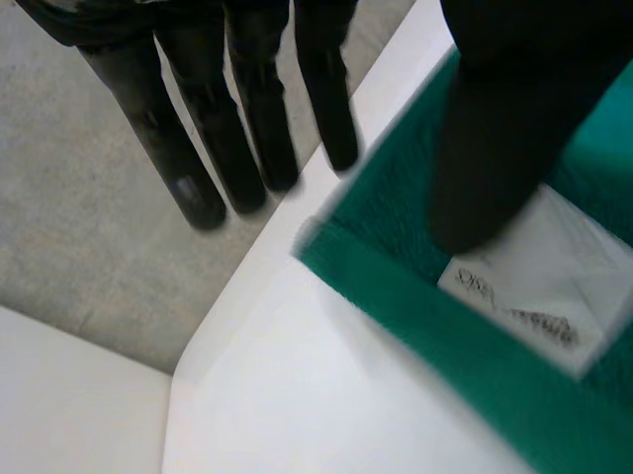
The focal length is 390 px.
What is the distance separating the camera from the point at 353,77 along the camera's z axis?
550 millimetres

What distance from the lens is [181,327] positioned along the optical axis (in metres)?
0.57

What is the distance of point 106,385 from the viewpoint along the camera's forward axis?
18.49 inches

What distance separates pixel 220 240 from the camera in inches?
21.74

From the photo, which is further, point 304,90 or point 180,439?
point 304,90

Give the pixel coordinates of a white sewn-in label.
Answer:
(529, 286)

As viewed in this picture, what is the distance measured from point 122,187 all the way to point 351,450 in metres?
0.45

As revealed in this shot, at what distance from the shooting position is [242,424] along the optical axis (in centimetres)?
29.1

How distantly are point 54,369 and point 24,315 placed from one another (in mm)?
106

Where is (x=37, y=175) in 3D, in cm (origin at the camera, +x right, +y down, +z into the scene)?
(-34.3, -8.0, 47.0)

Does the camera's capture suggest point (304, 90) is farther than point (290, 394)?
Yes

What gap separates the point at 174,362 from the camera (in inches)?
22.63

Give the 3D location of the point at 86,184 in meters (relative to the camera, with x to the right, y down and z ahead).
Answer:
(-0.292, -0.071, 0.488)

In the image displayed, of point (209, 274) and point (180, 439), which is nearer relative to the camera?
point (180, 439)

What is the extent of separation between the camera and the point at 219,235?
1.805ft

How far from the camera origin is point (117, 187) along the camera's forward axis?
19.62 inches

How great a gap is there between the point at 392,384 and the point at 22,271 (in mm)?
515

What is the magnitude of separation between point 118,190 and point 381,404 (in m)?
0.45
